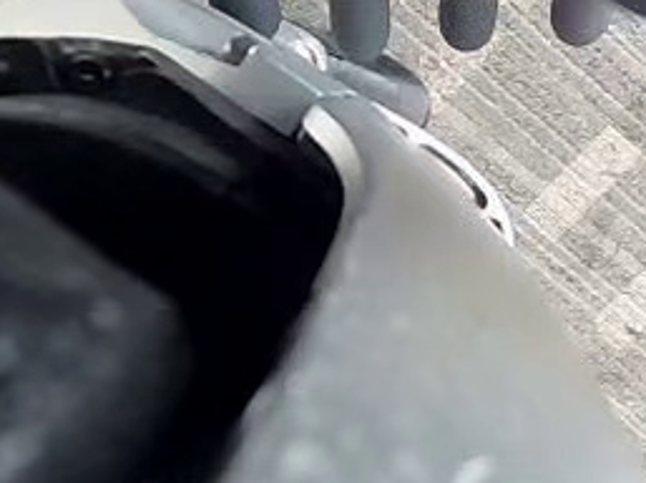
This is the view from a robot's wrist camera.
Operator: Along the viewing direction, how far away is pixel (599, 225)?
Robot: 26.0 in
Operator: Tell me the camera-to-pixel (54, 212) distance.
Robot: 4.2 in
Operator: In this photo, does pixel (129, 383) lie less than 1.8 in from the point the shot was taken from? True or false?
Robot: false
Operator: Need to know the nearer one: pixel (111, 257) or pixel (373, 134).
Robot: pixel (111, 257)
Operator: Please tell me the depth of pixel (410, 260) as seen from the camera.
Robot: 3.9 in
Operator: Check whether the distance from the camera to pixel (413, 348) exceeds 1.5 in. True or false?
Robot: true
